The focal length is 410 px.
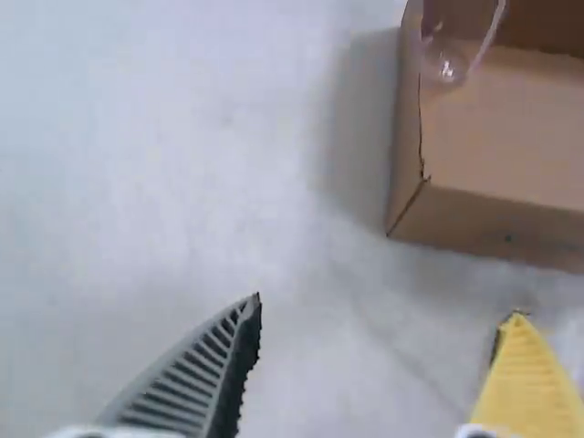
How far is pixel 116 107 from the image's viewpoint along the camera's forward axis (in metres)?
0.202

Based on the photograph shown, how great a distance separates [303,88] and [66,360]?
16.0 centimetres

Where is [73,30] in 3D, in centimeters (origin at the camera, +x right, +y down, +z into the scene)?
(-11.8, -10.2, 22.1)

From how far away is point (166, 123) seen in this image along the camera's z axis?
199 mm

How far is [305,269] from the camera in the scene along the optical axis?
17.3cm

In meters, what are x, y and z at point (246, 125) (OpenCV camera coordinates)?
(-0.022, -0.046, 0.200)

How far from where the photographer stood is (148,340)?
0.526 ft

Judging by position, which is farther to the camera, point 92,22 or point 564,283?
point 92,22

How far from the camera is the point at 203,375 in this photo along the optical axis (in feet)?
0.296

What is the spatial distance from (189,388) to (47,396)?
0.100m

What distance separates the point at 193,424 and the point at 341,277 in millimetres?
102

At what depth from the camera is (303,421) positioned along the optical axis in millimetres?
151

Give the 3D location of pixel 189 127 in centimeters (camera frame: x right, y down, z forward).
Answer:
(-5.0, -4.5, 19.9)

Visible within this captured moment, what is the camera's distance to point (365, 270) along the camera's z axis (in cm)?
17.3

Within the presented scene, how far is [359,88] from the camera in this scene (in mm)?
210

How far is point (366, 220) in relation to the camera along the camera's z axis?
0.182 meters

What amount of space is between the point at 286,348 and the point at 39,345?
95 millimetres

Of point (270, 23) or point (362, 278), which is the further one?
point (270, 23)

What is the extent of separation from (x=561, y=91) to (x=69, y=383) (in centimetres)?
26.1

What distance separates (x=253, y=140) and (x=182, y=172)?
36 millimetres

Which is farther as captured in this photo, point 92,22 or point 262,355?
point 92,22
